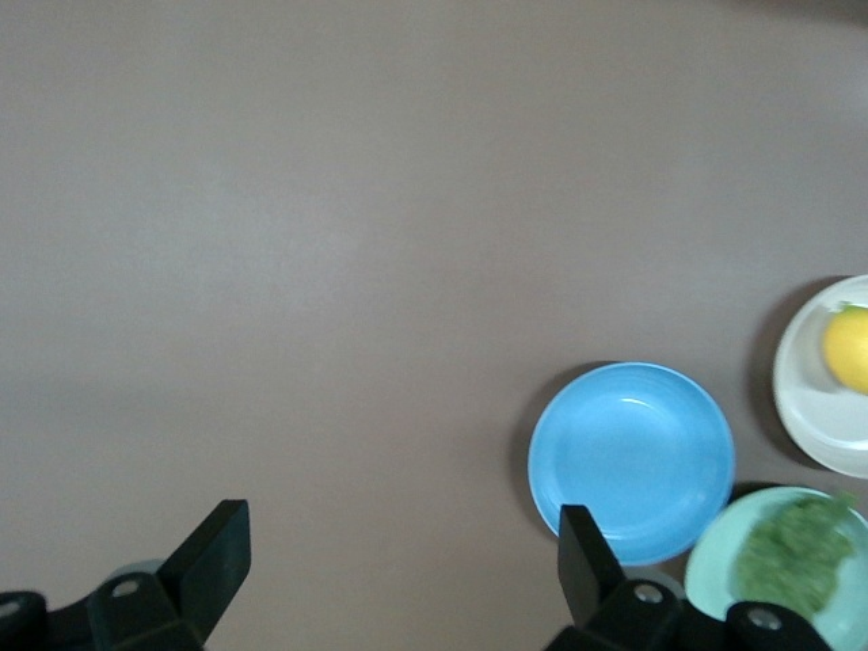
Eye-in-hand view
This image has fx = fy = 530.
Moving forward 0.2 m along where it's aimed, does the hand stay short of the blue plate at (631, 444)?
Yes.
Lateral shift needed to align the end effector with the blue plate at (631, 444) in metres? Tell me briefly.
0.200 m right, approximately.
